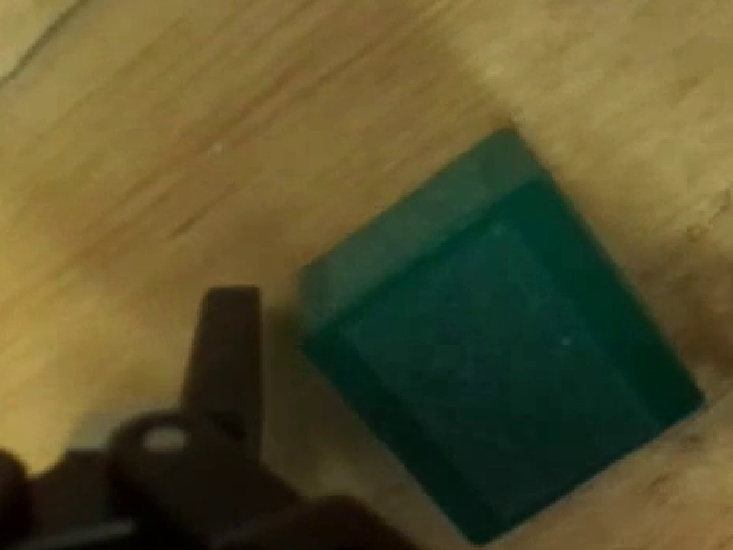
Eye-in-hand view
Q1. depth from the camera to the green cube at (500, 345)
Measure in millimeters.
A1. ~149 mm

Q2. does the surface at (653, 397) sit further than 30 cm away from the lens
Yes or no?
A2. no

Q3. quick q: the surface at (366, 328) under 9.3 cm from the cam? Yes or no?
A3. no

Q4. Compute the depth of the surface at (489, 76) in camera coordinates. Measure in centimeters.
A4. ~15.9 cm

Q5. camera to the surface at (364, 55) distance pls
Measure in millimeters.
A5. ~158 mm

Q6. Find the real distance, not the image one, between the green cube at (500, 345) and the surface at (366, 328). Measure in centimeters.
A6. ~1.7 cm

